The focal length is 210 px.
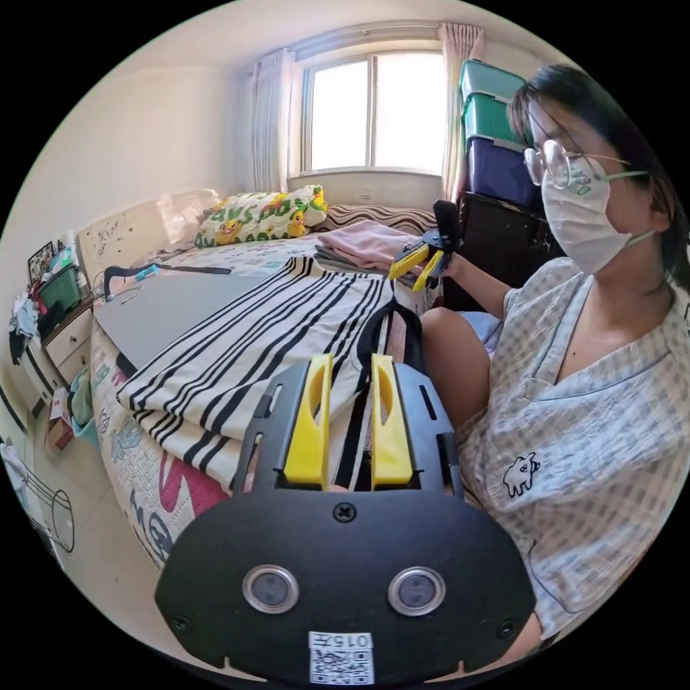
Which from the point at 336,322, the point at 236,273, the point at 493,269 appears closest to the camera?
the point at 336,322

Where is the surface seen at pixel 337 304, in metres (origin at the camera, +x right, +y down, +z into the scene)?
(-0.018, -0.098, 0.496)

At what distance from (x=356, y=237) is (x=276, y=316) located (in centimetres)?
59.1

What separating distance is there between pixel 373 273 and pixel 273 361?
1.845ft

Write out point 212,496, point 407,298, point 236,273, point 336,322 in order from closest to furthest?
point 212,496, point 336,322, point 407,298, point 236,273

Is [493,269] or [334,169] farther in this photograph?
[334,169]

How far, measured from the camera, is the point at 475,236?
40.96 inches

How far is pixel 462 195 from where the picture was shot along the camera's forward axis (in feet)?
3.04

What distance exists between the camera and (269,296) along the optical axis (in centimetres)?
53.1

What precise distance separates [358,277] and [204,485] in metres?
0.66

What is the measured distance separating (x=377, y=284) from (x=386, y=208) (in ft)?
4.85

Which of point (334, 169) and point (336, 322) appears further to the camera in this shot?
point (334, 169)

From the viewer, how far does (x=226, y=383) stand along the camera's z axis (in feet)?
0.92

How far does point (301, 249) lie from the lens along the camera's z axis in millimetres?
1081

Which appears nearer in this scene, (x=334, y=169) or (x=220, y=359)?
(x=220, y=359)

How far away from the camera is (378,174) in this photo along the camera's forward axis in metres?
1.68

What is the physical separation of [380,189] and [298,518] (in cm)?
240.5

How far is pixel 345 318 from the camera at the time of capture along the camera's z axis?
0.45 m

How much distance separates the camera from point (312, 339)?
1.241 ft

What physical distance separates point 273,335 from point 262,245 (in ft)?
4.12

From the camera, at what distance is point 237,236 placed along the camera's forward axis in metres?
1.50

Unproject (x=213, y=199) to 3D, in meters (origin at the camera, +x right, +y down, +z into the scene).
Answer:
(-1.778, -1.966, 2.039)

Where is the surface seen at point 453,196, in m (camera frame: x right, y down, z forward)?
(0.873, -1.225, 1.285)
